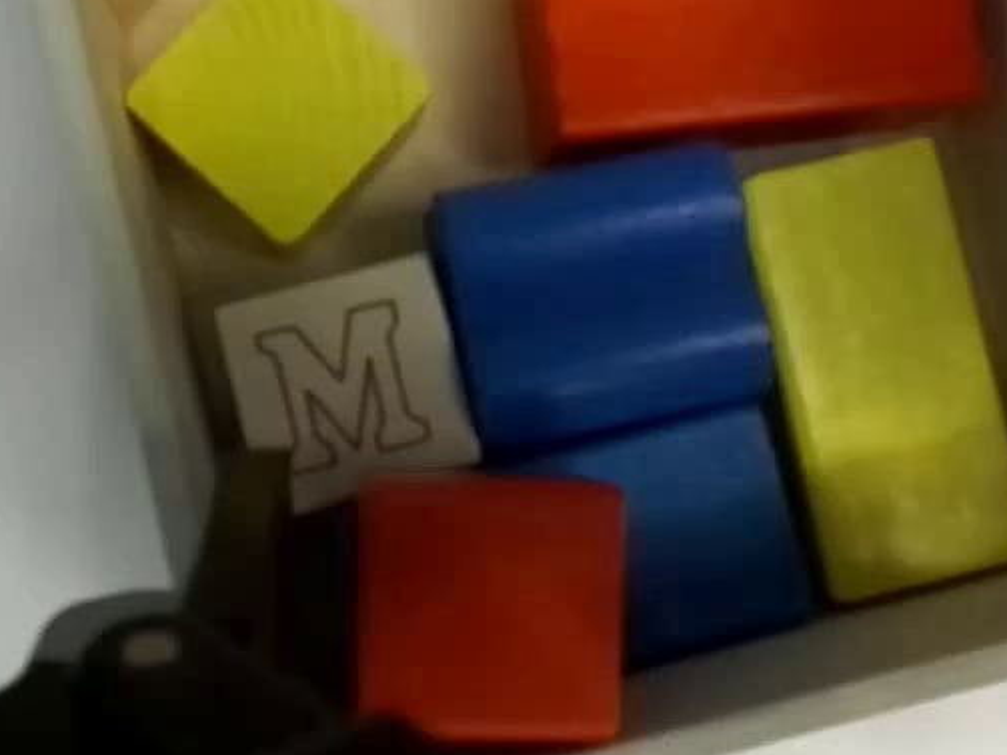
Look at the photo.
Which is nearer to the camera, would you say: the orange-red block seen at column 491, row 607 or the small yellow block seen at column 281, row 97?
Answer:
The orange-red block
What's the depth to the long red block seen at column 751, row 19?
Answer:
About 20.1 cm
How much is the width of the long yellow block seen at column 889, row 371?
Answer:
About 2.9 cm
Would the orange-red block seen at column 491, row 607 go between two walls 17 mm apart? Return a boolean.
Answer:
False
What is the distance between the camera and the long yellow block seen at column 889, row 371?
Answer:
About 20.1 cm
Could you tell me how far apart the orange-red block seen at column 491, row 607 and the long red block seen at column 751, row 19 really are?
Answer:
About 9.0 cm
